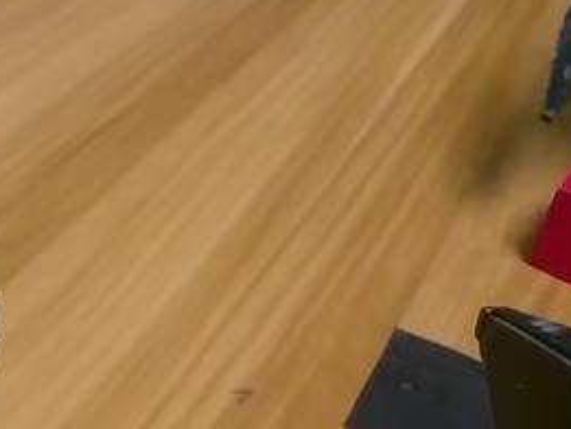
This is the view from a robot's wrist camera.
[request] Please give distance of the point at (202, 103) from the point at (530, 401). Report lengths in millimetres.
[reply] I'd say 359mm.
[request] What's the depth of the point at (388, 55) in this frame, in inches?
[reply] That's 20.3in.
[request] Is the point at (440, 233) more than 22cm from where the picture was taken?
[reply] Yes
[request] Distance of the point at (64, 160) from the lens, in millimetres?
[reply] 396mm.
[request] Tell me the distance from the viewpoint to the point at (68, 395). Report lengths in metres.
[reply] Somewhere near 0.286m.
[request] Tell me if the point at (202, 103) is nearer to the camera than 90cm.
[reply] Yes
